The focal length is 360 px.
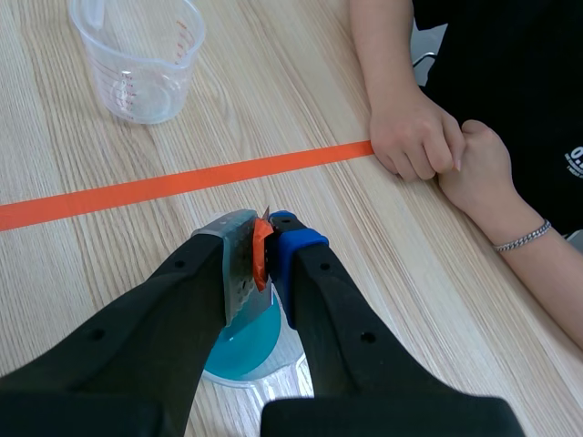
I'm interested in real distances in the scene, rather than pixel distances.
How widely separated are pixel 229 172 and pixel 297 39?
23.8 cm

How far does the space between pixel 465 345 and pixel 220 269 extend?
0.337 m

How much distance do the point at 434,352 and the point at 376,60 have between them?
34.9cm

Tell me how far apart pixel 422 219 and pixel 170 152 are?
0.279 m

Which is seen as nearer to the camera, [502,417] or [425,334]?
[502,417]

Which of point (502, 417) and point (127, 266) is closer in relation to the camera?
point (502, 417)

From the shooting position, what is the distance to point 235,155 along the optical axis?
0.350 m

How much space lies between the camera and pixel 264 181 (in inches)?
13.73

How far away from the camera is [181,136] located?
1.100ft

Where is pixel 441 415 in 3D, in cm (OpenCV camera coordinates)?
(1.8, 2.4, 4.3)

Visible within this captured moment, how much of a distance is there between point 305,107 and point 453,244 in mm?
233

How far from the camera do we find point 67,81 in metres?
0.314

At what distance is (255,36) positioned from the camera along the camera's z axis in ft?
1.430

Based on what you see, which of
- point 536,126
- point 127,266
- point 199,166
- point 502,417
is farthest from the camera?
point 536,126

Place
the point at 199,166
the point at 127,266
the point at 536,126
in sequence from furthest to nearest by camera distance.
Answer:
the point at 536,126, the point at 199,166, the point at 127,266

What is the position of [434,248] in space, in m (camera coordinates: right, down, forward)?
(0.153, 0.036, 0.395)

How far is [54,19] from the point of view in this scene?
33.6cm

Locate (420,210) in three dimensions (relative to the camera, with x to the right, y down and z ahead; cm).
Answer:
(14.3, -0.7, 41.3)

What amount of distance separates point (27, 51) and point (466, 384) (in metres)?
0.505

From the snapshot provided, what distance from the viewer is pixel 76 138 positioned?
0.295 meters

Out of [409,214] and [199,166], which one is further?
[409,214]

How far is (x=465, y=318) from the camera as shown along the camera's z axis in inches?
14.57

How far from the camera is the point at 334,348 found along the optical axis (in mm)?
67
